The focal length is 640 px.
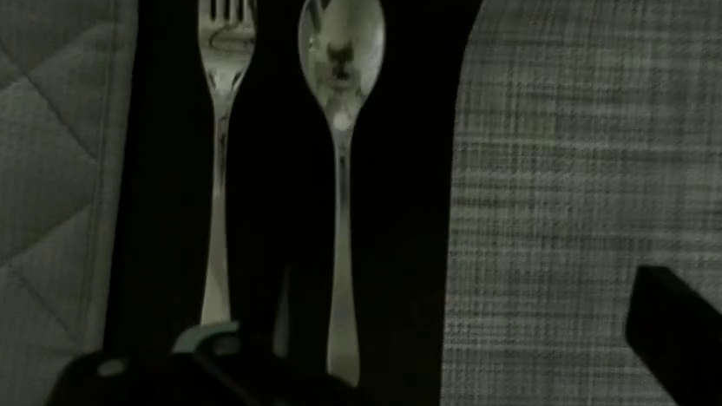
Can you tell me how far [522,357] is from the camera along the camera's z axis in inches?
11.01

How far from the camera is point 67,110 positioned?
0.798 feet

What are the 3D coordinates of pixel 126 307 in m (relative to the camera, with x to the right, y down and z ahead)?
(-0.098, 0.044, 0.260)

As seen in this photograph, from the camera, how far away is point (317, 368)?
0.271 meters

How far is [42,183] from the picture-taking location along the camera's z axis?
9.64 inches

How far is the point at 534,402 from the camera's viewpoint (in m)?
0.283

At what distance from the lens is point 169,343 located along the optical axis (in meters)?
0.264

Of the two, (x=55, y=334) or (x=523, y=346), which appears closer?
(x=55, y=334)

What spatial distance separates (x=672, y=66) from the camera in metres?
0.269

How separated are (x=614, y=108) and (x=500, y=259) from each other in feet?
0.256

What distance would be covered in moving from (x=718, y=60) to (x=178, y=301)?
0.244 meters

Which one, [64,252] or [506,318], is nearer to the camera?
[64,252]

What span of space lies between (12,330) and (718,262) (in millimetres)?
297

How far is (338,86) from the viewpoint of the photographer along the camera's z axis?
24.2 centimetres

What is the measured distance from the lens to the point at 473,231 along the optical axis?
26.9 centimetres

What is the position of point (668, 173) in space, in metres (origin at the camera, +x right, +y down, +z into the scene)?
(0.129, -0.012, 0.274)

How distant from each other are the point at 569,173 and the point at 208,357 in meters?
0.200

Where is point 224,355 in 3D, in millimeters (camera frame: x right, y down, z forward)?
(-24, 27, 111)

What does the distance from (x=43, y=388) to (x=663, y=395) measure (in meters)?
0.266

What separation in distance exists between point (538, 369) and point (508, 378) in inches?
0.55

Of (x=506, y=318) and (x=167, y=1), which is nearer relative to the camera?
(x=167, y=1)
